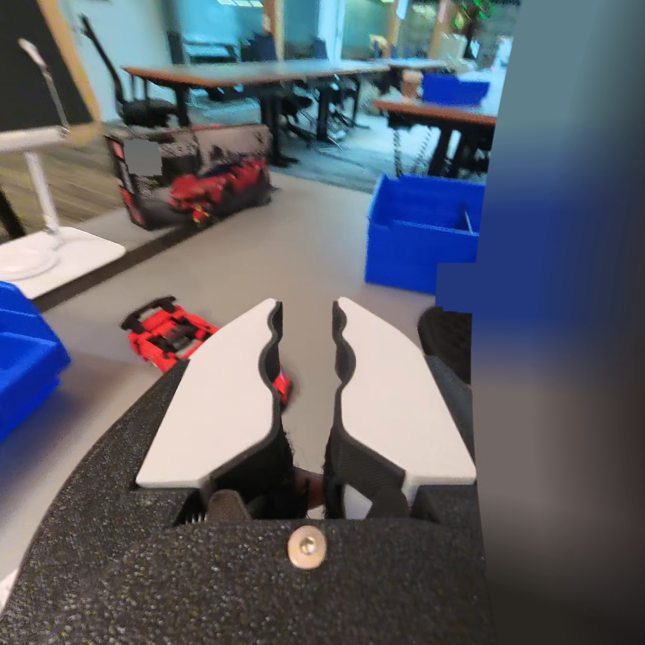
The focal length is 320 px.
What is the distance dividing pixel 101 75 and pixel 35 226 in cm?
332.3

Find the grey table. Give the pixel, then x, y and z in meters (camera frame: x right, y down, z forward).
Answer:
(256, 264), at (-0.103, -0.092, 0.495)

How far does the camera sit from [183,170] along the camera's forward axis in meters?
0.536

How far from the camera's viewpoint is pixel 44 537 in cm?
5.3

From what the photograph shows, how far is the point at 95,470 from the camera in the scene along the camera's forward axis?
6.3 cm

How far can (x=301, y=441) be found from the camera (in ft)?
0.913

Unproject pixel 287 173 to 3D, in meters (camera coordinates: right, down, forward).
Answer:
(-0.343, -1.428, 3.053)

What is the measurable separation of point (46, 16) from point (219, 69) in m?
2.704

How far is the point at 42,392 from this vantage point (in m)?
0.267

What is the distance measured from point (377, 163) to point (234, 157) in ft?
10.967

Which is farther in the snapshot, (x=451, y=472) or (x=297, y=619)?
(x=451, y=472)

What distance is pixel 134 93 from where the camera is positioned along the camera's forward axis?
290.2 centimetres

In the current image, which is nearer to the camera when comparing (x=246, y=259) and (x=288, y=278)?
(x=288, y=278)

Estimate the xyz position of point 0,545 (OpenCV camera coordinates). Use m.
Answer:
(-0.211, 0.146, 0.200)

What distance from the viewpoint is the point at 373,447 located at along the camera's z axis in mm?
69

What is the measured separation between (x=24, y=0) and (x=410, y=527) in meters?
0.608

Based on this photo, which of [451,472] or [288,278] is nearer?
[451,472]

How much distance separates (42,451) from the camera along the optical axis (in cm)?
24.9
